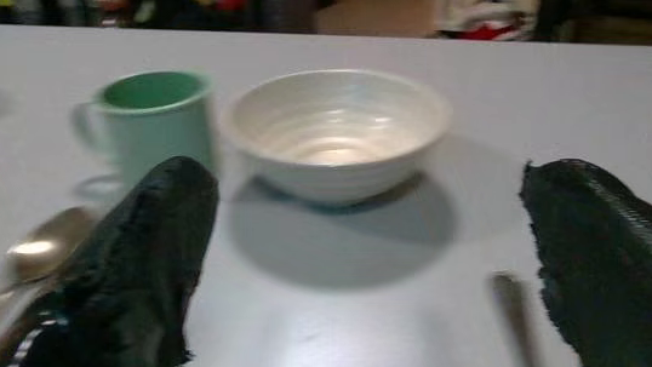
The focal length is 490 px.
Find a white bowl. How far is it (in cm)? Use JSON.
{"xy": [332, 136], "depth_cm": 40.1}
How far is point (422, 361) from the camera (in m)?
0.235
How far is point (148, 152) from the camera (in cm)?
33.1
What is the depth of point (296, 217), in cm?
33.8
